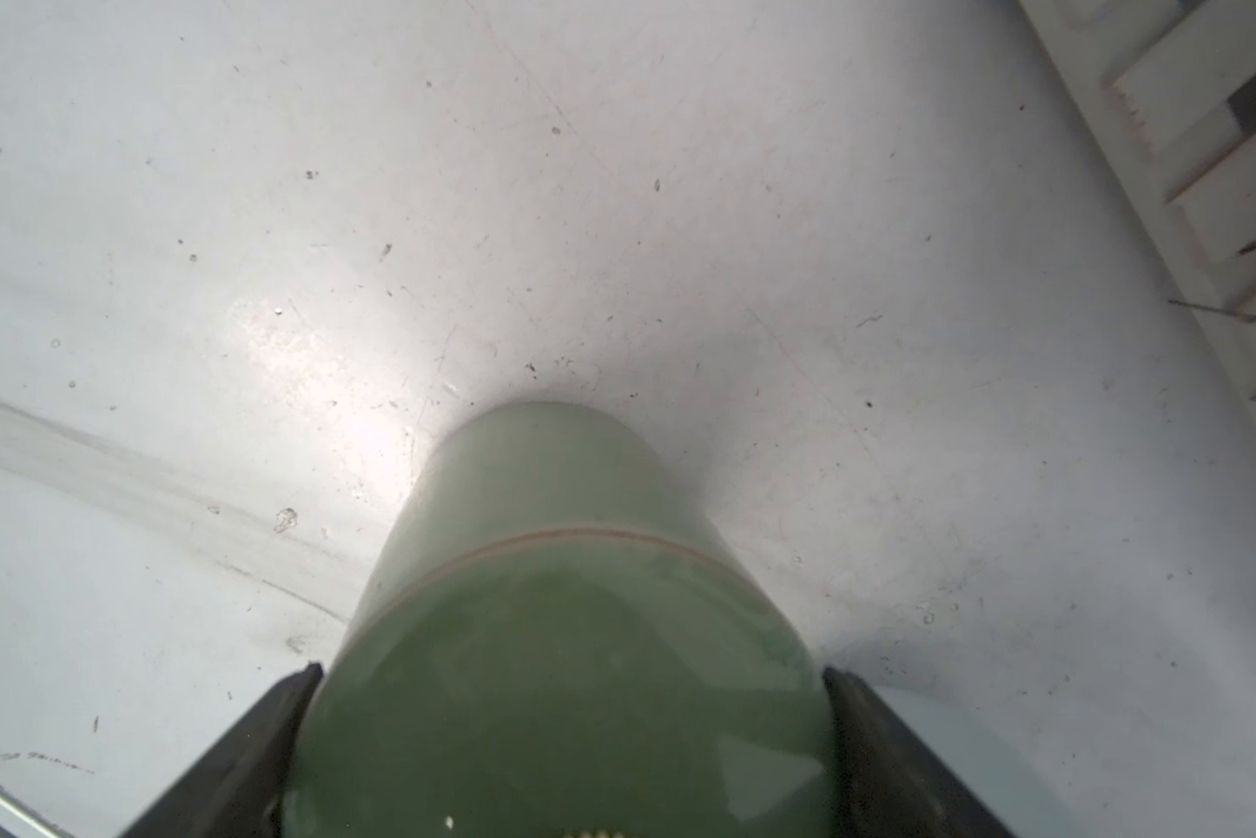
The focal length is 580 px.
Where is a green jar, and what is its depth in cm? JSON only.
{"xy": [499, 750], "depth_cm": 6.4}
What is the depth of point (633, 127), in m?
0.142
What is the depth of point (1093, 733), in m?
0.189
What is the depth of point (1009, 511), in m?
0.169
